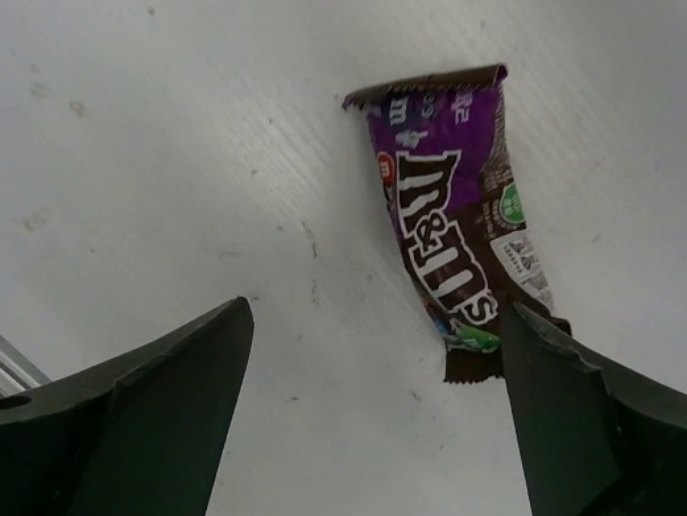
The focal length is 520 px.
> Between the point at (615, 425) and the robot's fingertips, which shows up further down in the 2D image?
The point at (615, 425) is further down in the 2D image.
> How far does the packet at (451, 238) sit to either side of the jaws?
It comes to 26 millimetres to the right.
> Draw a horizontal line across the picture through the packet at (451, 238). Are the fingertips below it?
Yes.
